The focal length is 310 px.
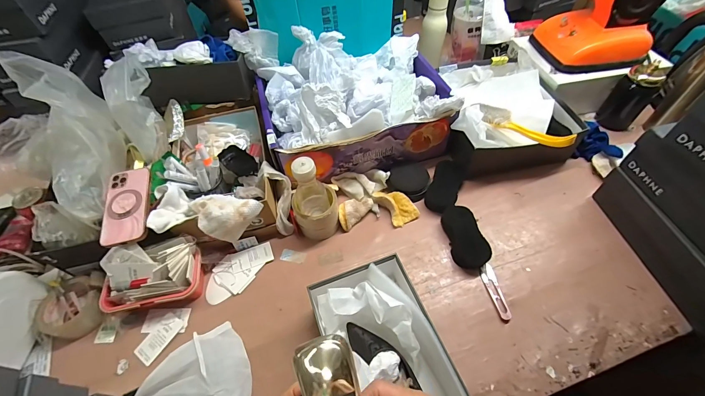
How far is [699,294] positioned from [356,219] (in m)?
0.562

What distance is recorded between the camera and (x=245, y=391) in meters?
0.413

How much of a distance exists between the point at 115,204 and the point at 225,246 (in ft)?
0.653

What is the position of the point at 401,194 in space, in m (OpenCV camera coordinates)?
(0.102, -0.007, 0.647)

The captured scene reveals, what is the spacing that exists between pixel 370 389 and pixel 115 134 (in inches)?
24.44

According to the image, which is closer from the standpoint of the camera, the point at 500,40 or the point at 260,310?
the point at 260,310

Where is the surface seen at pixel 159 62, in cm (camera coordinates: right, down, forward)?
(-44.3, -31.1, 71.7)

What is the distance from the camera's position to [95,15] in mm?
710

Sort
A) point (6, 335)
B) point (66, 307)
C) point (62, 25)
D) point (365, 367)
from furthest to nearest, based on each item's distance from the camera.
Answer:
point (62, 25) > point (66, 307) > point (6, 335) > point (365, 367)

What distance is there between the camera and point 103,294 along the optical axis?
0.541 meters

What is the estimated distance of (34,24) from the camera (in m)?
0.629

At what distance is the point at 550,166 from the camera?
2.345ft

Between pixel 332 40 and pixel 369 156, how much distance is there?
270mm

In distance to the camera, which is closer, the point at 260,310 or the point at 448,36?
the point at 260,310

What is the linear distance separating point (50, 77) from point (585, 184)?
1017 millimetres

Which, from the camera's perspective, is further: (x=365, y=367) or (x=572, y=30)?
(x=572, y=30)

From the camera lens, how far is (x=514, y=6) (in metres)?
0.964

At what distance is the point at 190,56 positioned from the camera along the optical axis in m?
0.670

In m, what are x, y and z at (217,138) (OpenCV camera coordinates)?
(-0.320, -0.141, 0.739)

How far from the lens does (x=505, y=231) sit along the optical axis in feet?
2.050

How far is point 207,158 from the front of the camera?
62.6cm

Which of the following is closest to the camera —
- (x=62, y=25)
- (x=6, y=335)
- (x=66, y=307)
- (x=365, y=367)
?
(x=365, y=367)

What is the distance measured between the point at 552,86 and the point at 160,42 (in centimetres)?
95.7
